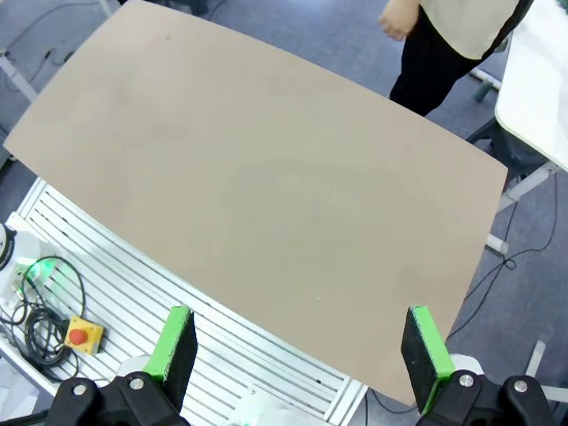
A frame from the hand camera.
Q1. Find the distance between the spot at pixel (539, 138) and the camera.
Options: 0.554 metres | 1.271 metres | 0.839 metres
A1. 0.839 metres

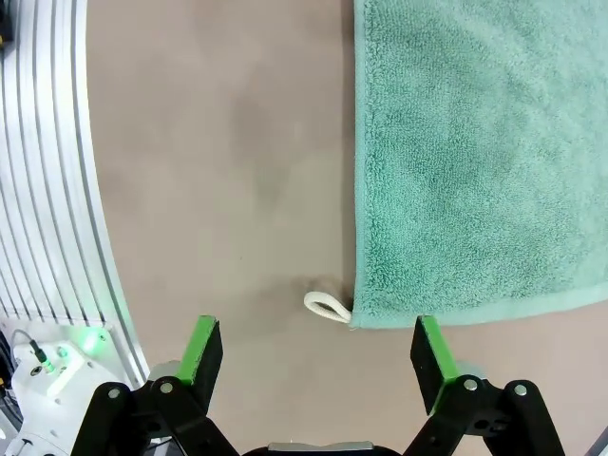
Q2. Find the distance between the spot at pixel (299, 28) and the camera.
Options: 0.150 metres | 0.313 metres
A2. 0.150 metres

